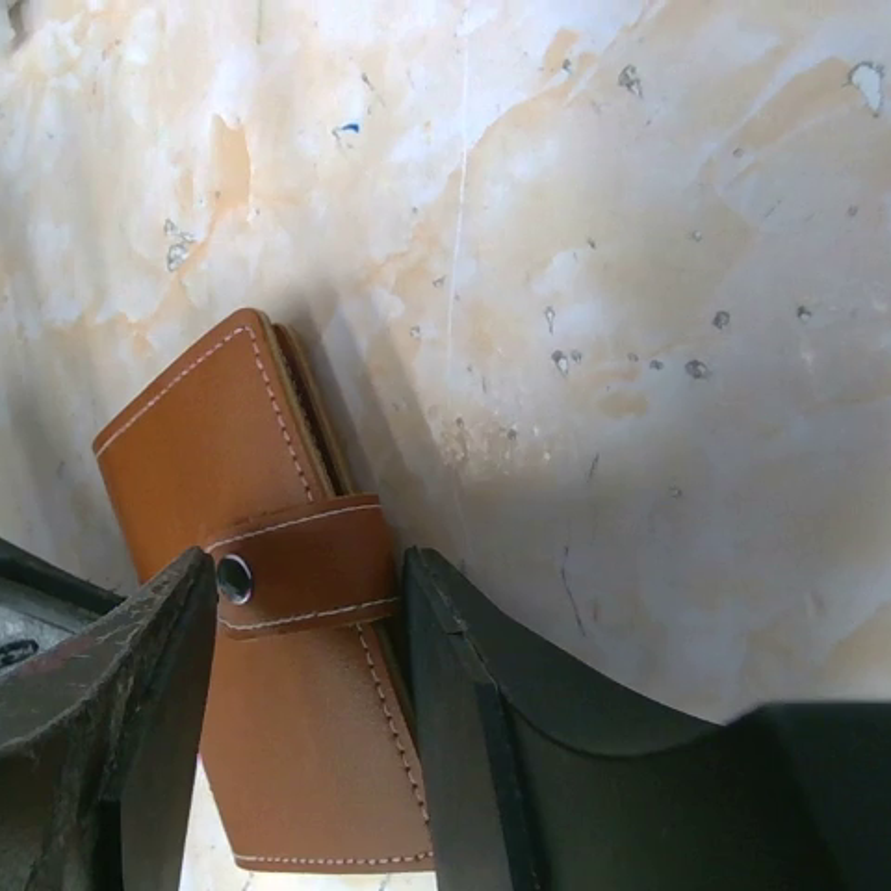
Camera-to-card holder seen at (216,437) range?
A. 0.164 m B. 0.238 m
A. 0.164 m
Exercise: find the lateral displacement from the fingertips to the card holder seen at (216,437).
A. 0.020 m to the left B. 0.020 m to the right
A. 0.020 m to the left
